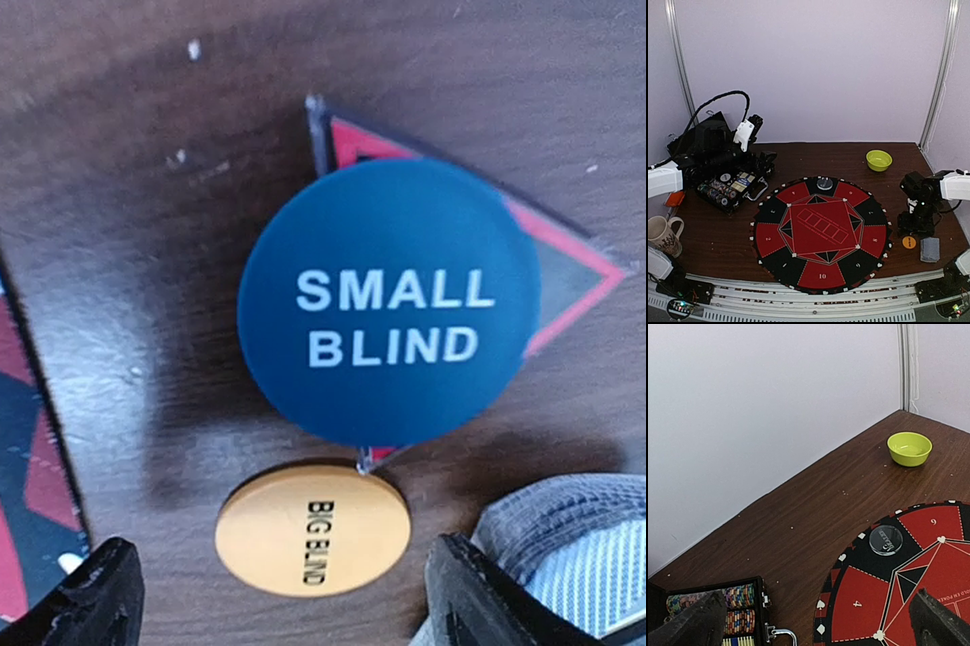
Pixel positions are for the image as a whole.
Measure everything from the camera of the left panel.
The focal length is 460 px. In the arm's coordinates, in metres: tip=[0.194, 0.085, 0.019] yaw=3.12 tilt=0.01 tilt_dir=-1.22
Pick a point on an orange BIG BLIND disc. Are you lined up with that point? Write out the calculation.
Orange BIG BLIND disc: at (312, 524)
Going straight down, the gripper lands at: (284, 529)
Gap right in the picture ≈ 0.007 m
Gap up in the picture ≈ 0.001 m
Picture right, in the arm's axes = (cos(yaw), sin(yaw)) = (cos(3.12), sin(3.12)) = (-1.000, 0.022)
Picture up, in the arm's axes = (-sin(yaw), cos(yaw)) = (-0.022, -1.000)
Move = gap right × picture right + gap up × picture up = 0.007 × (-1.000, 0.022) + 0.001 × (-0.022, -1.000) = (-0.007, -0.001) m
Target = tip + move = (0.194, 0.085) + (-0.007, -0.001) = (0.187, 0.084) m
Length of the move = √((-0.007)² + (-0.001)²) = 0.007 m
Lined up (within 0.02 m)? 0.007 < 0.02, so yes
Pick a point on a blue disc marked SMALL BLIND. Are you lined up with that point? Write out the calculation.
Blue disc marked SMALL BLIND: at (389, 300)
Going straight down, the gripper lands at: (284, 529)
Gap right in the picture ≈ 0.017 m
Gap up in the picture ≈ 0.062 m
Picture right, in the arm's axes = (cos(yaw), sin(yaw)) = (cos(3.12), sin(3.12)) = (-1.000, 0.022)
Picture up, in the arm's axes = (-sin(yaw), cos(yaw)) = (-0.022, -1.000)
Move = gap right × picture right + gap up × picture up = 0.017 × (-1.000, 0.022) + 0.062 × (-0.022, -1.000) = (-0.018, -0.062) m
Target = tip + move = (0.194, 0.085) + (-0.018, -0.062) = (0.176, 0.023) m
Length of the move = √((-0.018)² + (-0.062)²) = 0.065 m
Lined up (within 0.02 m)? 0.065 ≥ 0.02, so no
